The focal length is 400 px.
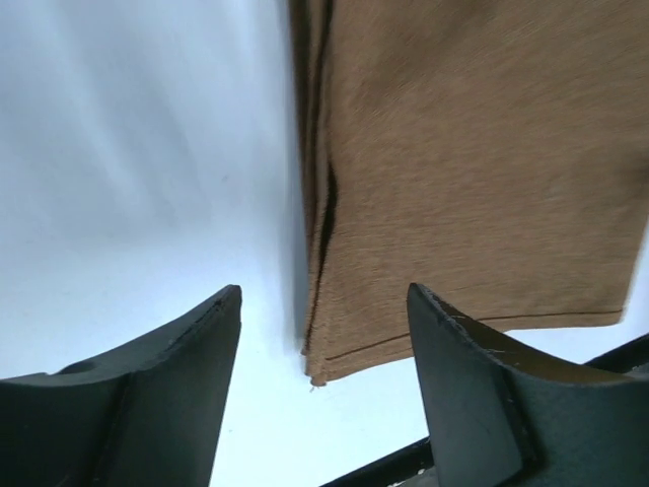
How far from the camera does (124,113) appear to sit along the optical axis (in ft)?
0.463

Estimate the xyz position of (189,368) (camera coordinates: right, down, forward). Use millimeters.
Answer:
(-32, 31, 94)

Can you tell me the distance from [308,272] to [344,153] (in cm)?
5.9

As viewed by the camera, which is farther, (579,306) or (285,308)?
(579,306)

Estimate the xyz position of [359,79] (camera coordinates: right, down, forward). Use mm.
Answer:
(14, -65, 162)

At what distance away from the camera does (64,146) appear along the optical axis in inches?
5.48

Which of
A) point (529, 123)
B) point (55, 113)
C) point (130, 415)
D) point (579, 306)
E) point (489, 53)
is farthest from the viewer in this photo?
point (579, 306)

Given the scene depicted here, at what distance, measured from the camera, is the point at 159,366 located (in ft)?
0.256

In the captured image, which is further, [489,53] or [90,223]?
[489,53]

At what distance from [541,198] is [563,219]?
0.028 m

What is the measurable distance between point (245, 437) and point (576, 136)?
25.4cm

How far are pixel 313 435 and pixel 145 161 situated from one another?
0.647 ft

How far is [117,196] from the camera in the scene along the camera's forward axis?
0.152 metres

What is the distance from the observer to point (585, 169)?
22.8 cm

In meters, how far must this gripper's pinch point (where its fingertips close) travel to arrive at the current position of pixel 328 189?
0.049

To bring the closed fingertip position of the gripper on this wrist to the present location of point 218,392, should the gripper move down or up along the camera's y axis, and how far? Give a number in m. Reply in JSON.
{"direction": "down", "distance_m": 0.028}

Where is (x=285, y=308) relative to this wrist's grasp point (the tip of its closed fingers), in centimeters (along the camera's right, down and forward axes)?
(-1.8, 1.7, 5.3)

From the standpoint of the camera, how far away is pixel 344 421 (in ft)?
0.849

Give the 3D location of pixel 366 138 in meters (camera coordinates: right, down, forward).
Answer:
(0.018, -0.044, 0.174)

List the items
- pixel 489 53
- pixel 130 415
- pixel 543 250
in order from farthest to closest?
pixel 543 250, pixel 489 53, pixel 130 415

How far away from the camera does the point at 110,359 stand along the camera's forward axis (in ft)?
0.261

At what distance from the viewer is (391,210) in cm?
19.4

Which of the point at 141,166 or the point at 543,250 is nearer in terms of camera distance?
the point at 141,166

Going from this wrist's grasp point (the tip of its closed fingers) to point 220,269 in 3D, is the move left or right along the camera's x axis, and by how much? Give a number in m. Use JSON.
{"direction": "left", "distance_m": 0.045}

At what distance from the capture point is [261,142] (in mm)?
162

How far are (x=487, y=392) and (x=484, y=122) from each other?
5.90 inches

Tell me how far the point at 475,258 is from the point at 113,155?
0.188 metres
